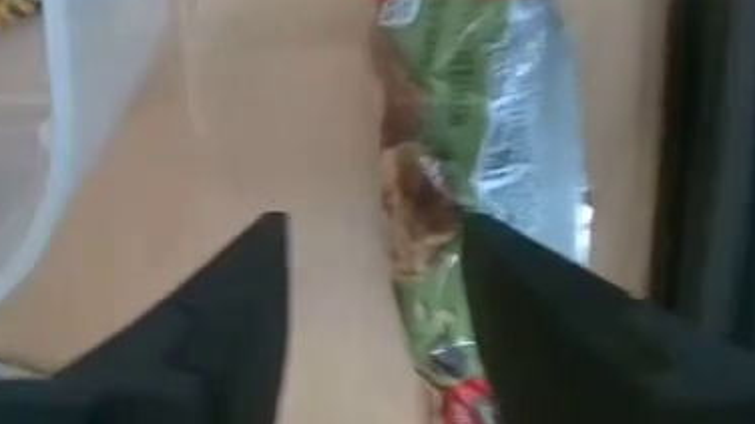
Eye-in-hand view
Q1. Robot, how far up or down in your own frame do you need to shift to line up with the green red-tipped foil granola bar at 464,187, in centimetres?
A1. Up by 0.8 cm.

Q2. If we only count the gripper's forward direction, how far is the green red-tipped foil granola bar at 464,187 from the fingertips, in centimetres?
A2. 0.9 cm.

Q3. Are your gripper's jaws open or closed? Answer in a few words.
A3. They are open

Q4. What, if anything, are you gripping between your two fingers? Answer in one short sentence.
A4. You are not gripping anything.

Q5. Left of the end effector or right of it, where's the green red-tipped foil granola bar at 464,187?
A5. Right.

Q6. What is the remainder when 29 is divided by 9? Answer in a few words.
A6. 2

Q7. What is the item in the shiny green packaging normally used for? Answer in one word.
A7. Eating

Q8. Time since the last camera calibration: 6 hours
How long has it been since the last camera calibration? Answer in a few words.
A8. 6 hours

